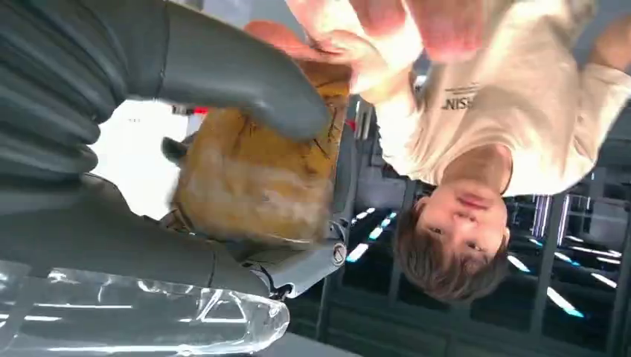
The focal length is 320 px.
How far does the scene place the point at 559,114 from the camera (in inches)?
23.21

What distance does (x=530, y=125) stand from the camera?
1.924ft

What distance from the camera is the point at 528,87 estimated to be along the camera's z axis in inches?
23.38

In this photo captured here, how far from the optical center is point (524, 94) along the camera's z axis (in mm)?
595

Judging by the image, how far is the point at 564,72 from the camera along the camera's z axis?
58.5 cm

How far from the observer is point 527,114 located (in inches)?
23.15

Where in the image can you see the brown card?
[254,182]

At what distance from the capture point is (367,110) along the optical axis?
1.209 meters
